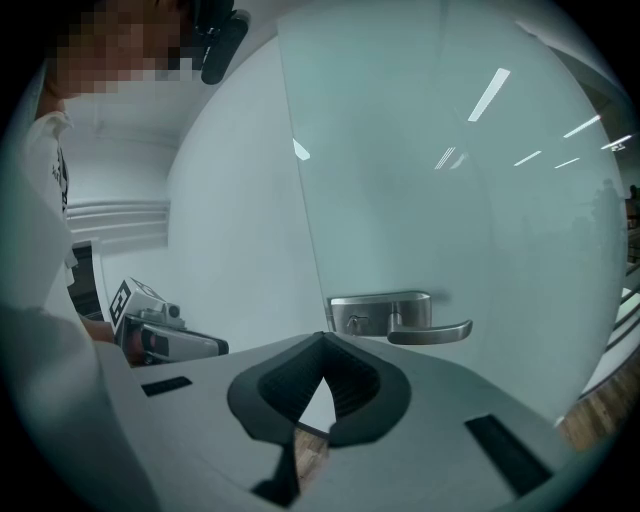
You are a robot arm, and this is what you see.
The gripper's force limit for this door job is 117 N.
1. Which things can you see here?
Glass door, metal handle, gripper, person, handheld device, ceiling light reflections
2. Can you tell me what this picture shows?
A fisheye view shows a gripper in front of a frosted glass door with a metal lever handle, with a person in a white top holding a device at the left.
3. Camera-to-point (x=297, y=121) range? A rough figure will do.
272 mm.
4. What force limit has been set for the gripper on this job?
117 N
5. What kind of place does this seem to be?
It is an indoor space with white walls, a glass door and a wood-look floor.
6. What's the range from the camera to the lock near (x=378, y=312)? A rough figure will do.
223 mm.
